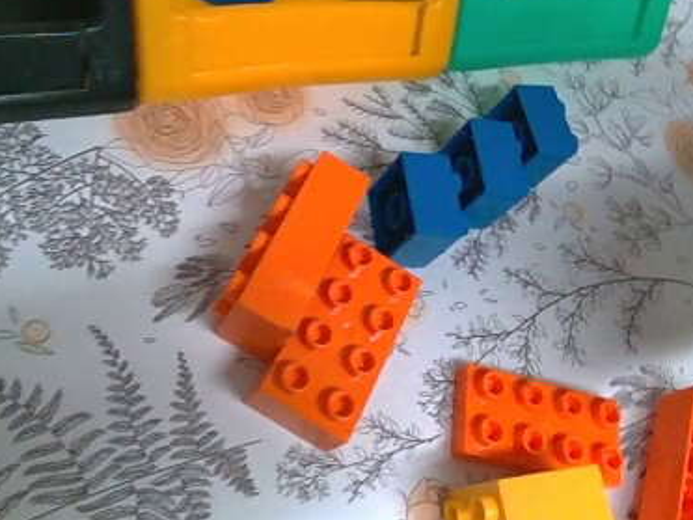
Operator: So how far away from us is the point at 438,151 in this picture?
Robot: 29.2 cm
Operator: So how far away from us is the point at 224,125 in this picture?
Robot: 26.8 cm
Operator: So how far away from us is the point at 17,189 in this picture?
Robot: 23.0 cm
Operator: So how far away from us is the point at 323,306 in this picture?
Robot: 23.1 cm
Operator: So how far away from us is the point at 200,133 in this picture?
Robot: 26.3 cm
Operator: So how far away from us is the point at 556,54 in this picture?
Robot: 30.6 cm
